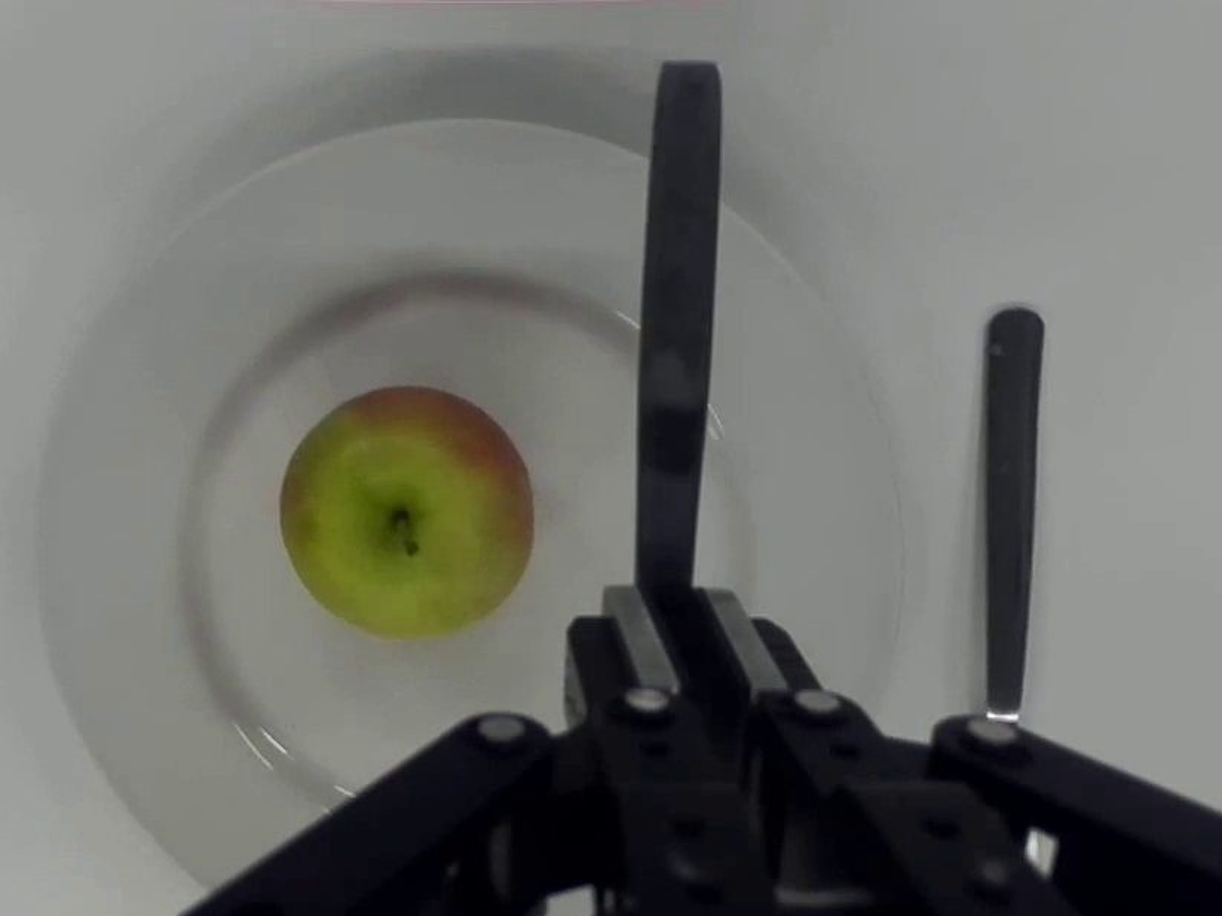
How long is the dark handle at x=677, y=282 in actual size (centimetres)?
8.4 centimetres
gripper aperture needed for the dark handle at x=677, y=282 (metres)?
0.012 metres
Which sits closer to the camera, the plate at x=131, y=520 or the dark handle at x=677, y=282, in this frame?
the dark handle
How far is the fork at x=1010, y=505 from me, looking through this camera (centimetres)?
30.4 centimetres
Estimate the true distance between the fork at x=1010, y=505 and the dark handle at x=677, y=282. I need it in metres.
0.194 metres
